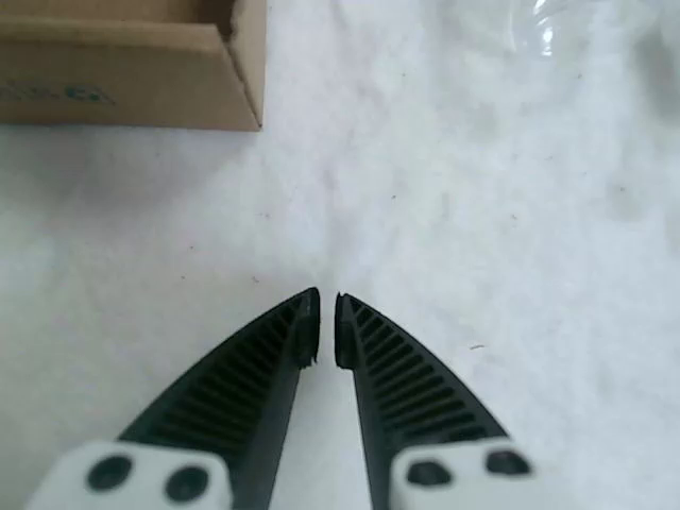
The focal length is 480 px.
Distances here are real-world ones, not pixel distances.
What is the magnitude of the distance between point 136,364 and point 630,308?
157 millimetres

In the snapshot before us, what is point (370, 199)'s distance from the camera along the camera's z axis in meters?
0.154

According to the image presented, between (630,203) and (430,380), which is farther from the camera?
(630,203)

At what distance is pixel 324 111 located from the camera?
154 millimetres

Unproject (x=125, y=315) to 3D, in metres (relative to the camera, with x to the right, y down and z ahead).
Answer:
(-0.068, 0.018, 0.146)

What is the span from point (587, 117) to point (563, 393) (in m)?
0.091

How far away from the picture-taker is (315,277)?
151mm

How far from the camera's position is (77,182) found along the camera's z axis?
0.484 ft

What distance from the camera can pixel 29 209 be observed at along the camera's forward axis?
5.76 inches

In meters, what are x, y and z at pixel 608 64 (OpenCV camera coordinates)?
(0.087, -0.064, 0.162)

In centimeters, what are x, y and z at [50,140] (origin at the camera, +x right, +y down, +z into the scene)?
(-9.2, -3.5, 14.8)

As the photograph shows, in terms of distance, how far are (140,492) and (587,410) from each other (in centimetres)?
13.7

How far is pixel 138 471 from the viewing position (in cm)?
7.2

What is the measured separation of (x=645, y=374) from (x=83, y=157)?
7.52 inches

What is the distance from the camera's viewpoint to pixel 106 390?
0.144m

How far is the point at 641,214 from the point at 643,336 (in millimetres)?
40

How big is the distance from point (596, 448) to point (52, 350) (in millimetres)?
172

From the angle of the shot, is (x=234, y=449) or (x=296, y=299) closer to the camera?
(x=234, y=449)

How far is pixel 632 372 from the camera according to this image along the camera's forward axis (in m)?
0.156

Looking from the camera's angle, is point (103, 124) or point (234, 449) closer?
point (234, 449)

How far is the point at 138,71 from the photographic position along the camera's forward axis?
104 mm
